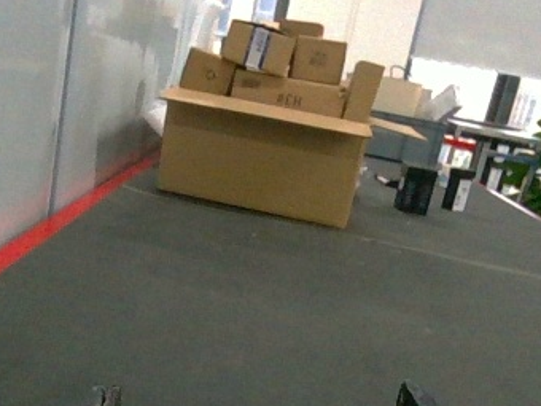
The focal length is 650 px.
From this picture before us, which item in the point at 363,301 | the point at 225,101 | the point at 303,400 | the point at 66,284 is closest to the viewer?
the point at 303,400

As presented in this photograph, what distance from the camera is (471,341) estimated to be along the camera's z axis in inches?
38.87

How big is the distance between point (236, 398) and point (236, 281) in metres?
0.377

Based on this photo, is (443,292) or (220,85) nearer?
(443,292)

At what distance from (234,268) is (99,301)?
0.311 m

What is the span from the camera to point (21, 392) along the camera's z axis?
0.579 metres

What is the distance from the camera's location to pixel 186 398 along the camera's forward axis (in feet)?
2.091

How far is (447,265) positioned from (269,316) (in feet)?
2.060

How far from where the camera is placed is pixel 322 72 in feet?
4.975

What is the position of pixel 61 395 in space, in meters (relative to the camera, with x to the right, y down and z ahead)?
(-0.205, 0.189, 0.589)

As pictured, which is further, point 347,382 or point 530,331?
point 530,331

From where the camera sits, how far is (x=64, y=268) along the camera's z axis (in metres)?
0.921

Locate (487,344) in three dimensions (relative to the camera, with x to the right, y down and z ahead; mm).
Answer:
(327, 217, 987)

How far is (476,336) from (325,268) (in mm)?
304

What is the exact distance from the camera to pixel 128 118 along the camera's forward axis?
1684mm

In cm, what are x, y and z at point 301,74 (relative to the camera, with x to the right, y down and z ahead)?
(6.7, -30.1, 152.3)

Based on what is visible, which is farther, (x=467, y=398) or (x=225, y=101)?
(x=225, y=101)

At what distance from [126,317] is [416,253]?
820 mm

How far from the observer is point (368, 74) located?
1.479 m

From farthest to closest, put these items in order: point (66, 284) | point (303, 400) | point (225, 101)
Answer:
point (225, 101) → point (66, 284) → point (303, 400)

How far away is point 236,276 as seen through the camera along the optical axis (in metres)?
1.044

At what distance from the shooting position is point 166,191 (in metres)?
1.542

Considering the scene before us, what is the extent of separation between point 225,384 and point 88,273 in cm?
33.7
